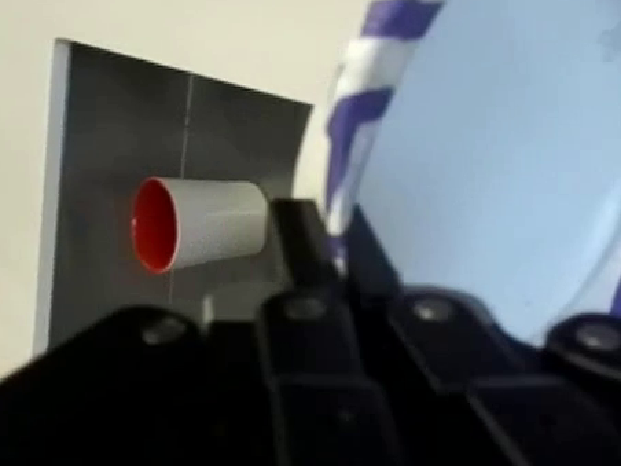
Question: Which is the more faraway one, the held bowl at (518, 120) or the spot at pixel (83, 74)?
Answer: the spot at pixel (83, 74)

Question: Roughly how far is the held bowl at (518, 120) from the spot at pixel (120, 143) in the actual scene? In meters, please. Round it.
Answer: 0.89 m

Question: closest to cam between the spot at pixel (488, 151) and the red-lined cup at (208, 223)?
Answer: the spot at pixel (488, 151)

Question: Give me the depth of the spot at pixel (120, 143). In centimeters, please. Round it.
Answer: 106 cm

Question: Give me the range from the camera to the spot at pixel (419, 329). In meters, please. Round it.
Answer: 0.13 m

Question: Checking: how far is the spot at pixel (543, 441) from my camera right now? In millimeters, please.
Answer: 102 mm

